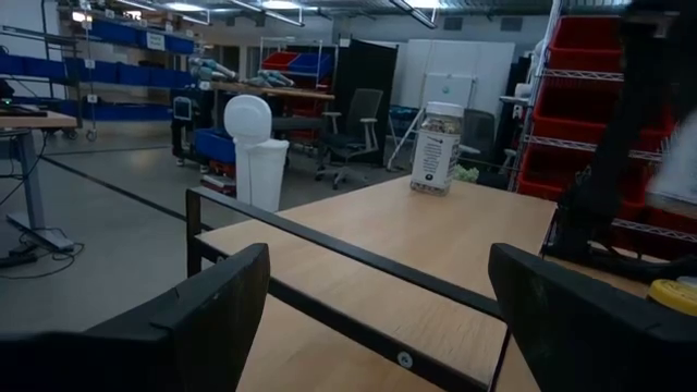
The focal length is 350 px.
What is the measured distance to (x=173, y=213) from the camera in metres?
2.593

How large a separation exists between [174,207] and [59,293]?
1.191m

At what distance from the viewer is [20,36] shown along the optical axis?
156.71 inches

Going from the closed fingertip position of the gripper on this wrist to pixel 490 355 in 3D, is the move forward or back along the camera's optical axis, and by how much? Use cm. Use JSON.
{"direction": "forward", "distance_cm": 4.5}

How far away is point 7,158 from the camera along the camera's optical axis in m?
1.958

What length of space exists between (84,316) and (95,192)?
181.0 cm

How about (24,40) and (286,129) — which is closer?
(286,129)

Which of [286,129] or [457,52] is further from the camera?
[457,52]

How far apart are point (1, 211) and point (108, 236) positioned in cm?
79.0

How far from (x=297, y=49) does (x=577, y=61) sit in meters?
4.047

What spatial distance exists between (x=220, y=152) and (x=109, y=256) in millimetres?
1447

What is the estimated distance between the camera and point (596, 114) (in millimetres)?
1580

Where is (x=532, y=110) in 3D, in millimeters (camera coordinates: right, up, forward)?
(865, 428, 1679)

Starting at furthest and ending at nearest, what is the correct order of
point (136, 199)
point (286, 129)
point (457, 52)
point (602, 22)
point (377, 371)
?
point (457, 52) → point (286, 129) → point (136, 199) → point (602, 22) → point (377, 371)

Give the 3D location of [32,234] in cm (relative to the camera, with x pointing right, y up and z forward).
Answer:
(-182.1, -19.9, 198.8)

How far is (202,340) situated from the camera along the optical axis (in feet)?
0.220

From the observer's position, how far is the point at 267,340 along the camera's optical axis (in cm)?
35.8

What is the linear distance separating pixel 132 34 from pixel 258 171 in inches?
121.18

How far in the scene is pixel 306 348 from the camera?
35.2 cm

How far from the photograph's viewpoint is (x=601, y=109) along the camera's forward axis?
1569 millimetres

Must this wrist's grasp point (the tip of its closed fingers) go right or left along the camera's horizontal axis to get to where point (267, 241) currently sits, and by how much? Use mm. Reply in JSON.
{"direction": "left", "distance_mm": 70}

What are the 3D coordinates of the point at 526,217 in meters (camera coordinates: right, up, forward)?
(0.183, -0.018, 0.367)

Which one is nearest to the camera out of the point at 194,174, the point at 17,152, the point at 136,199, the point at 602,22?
the point at 602,22

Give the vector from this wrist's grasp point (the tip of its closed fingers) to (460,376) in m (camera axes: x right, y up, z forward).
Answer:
(0.034, -0.053, 0.034)

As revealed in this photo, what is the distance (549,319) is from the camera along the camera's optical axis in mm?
80

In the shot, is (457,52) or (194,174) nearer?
(194,174)

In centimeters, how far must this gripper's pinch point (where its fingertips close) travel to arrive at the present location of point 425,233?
19.2
